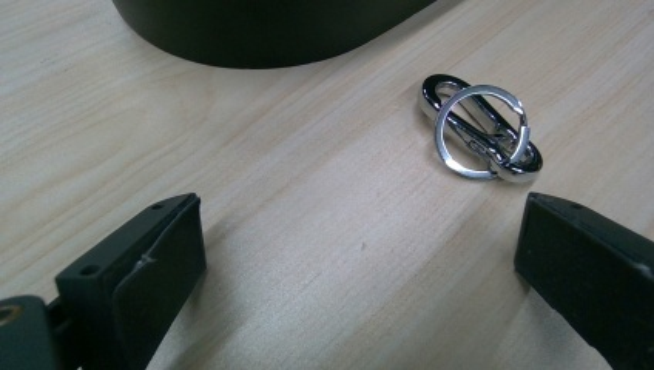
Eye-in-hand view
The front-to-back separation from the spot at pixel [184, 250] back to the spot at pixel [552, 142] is 4.3 cm.
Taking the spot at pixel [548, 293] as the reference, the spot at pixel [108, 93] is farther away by 4.8 cm.
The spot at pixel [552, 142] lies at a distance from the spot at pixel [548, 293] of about 6.4 cm.
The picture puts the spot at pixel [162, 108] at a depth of 12.3 cm.
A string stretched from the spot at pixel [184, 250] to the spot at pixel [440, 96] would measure 10.1 cm.
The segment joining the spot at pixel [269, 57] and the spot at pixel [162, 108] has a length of 4.4 cm.
